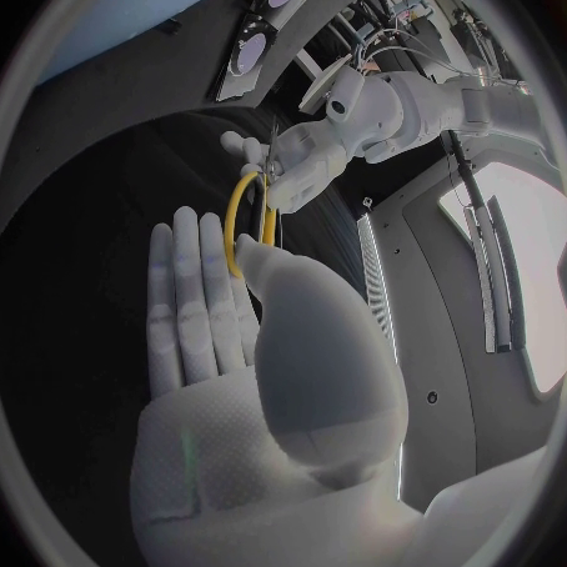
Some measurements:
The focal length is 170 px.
**camera to the spot at pixel x=301, y=251 longer than camera to the spot at pixel x=186, y=149? Write 1 for yes and 0 for no.**
1

**Depth to the spot at pixel x=185, y=191, please. Answer in a sentence.**
Measured from the camera, the spot at pixel x=185, y=191 is 55.1 centimetres away.

**What's the range from the camera to the spot at pixel x=369, y=267? Answer in a sentence.**
The estimated depth of the spot at pixel x=369, y=267 from the camera is 206.5 centimetres.

**depth check: the spot at pixel x=329, y=229 vs the spot at pixel x=157, y=141, which is farther
Answer in a sentence.**
Comparing the spot at pixel x=329, y=229 with the spot at pixel x=157, y=141, the object at greater depth is the spot at pixel x=329, y=229.

**Range to the spot at pixel x=401, y=199? Answer in a sentence.**
The z-distance from the camera to the spot at pixel x=401, y=199 is 211.6 centimetres.

